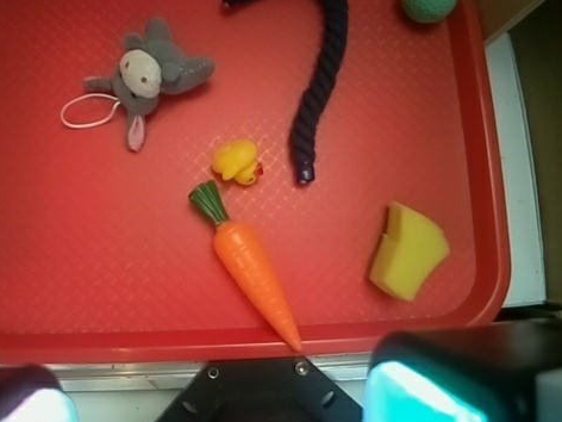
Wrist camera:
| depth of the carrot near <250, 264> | 25.3 cm |
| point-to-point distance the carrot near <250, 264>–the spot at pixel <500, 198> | 18.3 cm |
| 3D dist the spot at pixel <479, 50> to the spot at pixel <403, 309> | 19.9 cm |
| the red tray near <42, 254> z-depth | 25.4 cm |
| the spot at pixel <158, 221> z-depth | 27.0 cm |
